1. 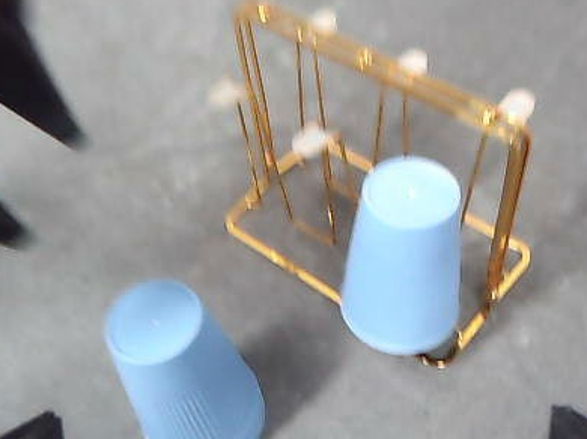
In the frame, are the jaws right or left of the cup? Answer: right
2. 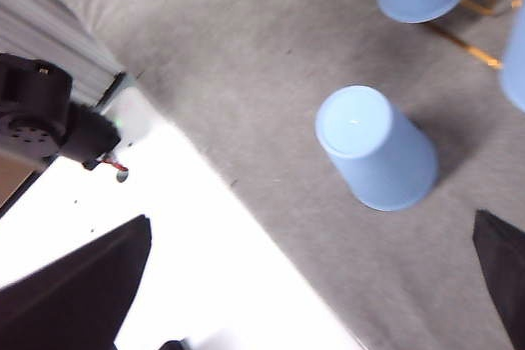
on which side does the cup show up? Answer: right
